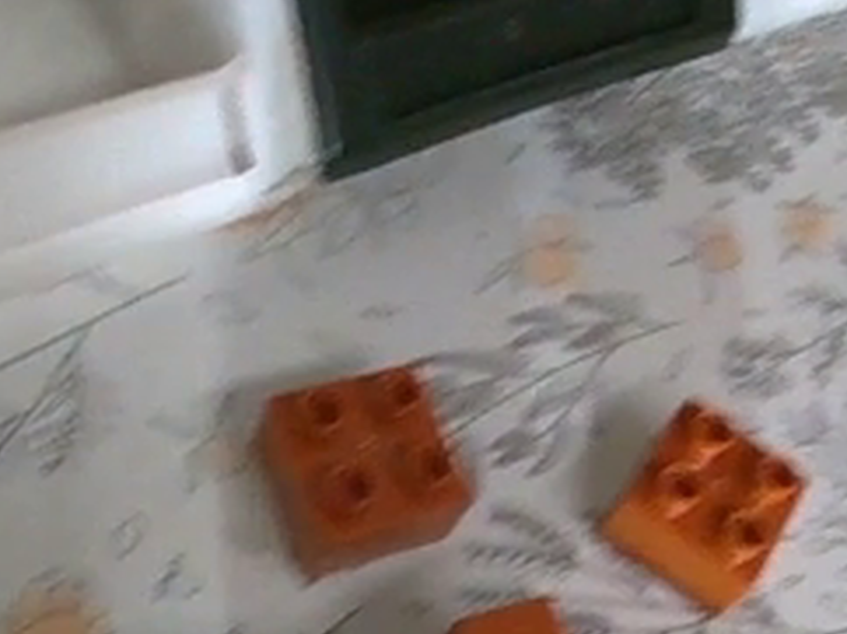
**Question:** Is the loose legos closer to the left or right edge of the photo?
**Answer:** right

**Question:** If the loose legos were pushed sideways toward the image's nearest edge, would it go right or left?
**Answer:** right

